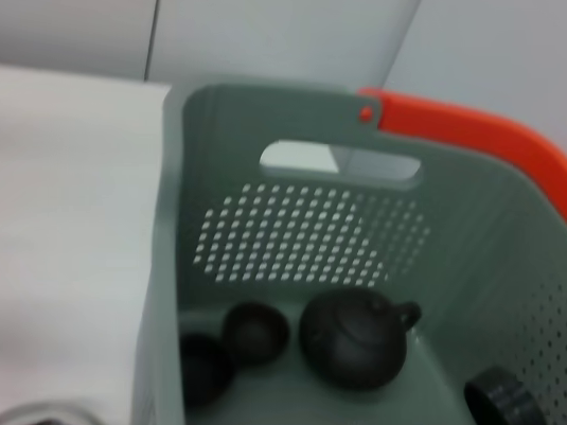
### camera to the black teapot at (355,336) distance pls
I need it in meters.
0.444 m.

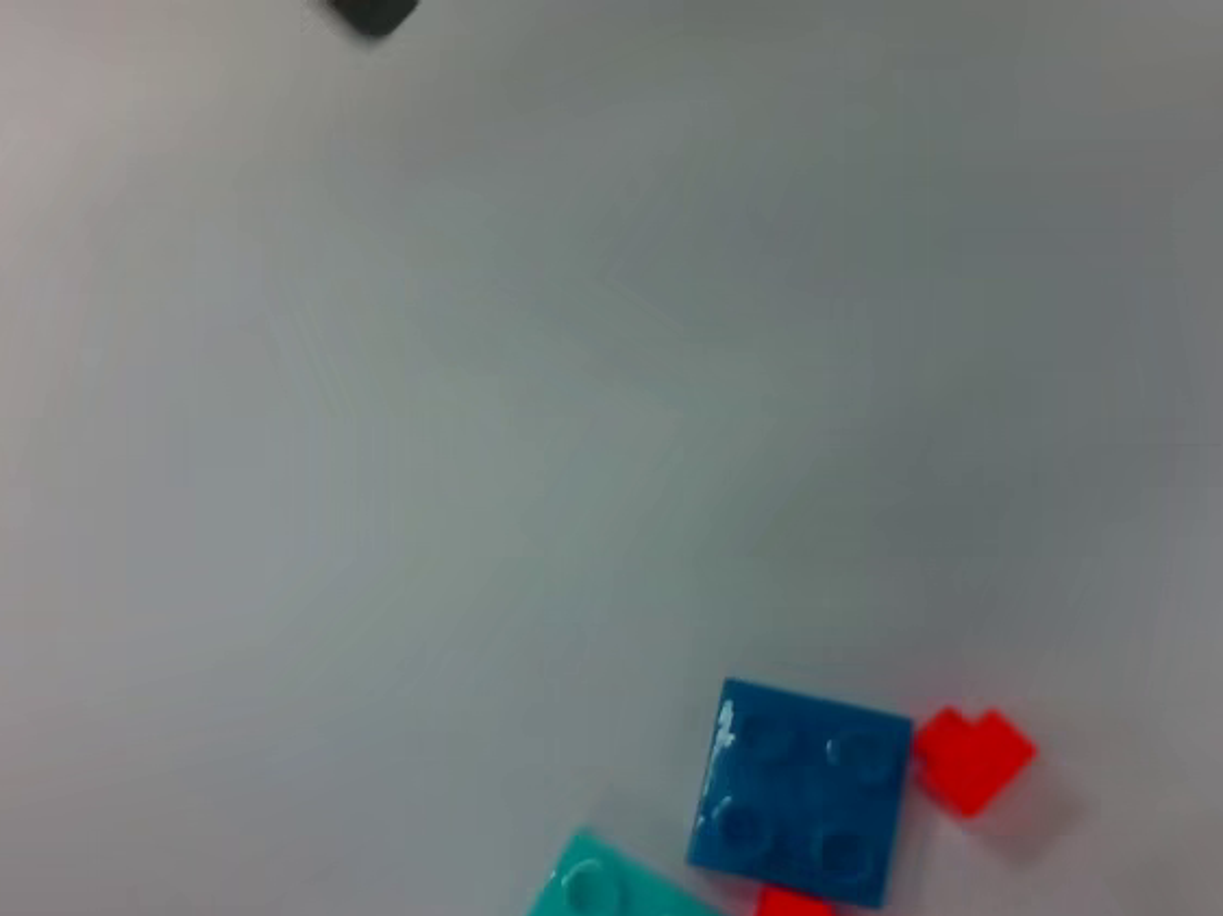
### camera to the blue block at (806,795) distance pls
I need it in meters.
0.209 m.

